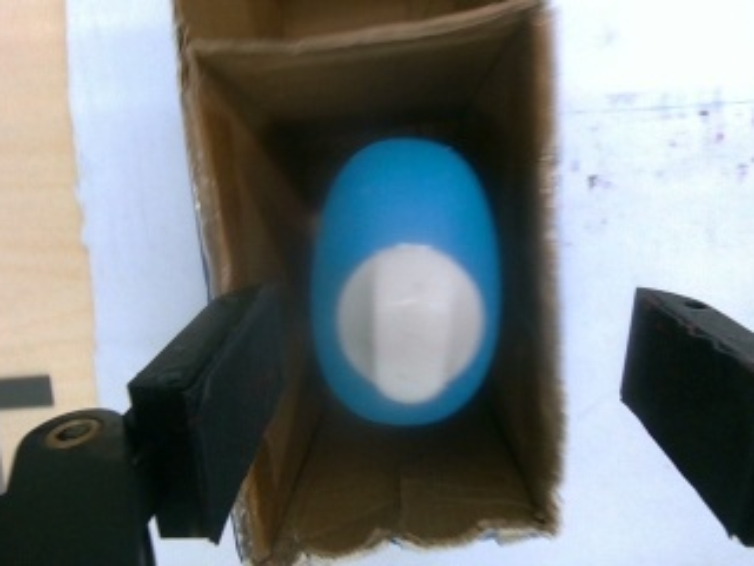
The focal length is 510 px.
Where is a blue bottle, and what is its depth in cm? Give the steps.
Pixel: (408, 222)
Edges: (405, 137), (405, 425)
Span in the image = 425 - 137 = 288 px
Physical span ≈ 8.9 cm
Distance = focal length * physical span / span in the image = 510 * 8.9 / 288 = 15.8 cm
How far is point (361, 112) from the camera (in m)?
0.24
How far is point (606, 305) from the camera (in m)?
0.32
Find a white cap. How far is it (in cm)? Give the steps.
Pixel: (408, 321)
Edges: (358, 269), (460, 371)
Span in the image = sqrt((460 - 358)^2 + (371 - 269)^2) = 144 px
Physical span ≈ 3.9 cm
Distance = focal length * physical span / span in the image = 510 * 3.9 / 144 = 13.8 cm
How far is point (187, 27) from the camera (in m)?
0.14
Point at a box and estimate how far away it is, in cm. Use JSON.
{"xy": [243, 152], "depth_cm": 17.9}
